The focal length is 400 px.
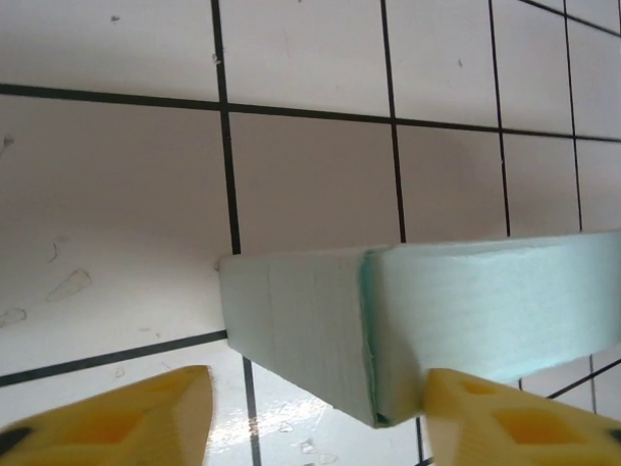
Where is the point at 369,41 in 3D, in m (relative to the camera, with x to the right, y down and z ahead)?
(0.033, -0.106, 0.224)

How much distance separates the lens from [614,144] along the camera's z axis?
0.367 m

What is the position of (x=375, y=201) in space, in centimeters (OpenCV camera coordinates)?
(3.6, -1.7, 22.1)

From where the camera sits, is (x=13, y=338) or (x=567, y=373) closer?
(x=13, y=338)

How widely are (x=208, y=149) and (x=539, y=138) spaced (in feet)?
0.845

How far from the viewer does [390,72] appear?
231 millimetres

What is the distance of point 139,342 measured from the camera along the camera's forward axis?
15.8 cm

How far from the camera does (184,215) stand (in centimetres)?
16.9

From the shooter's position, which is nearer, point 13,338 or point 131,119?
point 13,338

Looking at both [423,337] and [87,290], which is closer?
[423,337]

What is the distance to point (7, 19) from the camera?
141 millimetres

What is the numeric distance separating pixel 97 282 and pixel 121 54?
0.295 ft

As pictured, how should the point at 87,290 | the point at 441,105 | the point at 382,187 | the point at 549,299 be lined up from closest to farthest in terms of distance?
the point at 549,299
the point at 87,290
the point at 382,187
the point at 441,105

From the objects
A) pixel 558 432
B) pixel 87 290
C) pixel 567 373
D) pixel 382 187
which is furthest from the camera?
pixel 567 373

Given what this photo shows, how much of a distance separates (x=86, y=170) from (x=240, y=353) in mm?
92

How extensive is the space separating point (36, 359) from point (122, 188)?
0.069m

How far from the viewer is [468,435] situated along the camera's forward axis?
0.214 feet

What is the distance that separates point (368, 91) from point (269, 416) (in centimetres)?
17.4

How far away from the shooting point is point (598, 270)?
0.452 ft

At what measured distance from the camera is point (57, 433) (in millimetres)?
62

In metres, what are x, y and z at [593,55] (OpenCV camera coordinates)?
(0.250, -0.156, 0.353)

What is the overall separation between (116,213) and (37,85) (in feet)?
0.172

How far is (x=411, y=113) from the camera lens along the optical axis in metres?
0.238
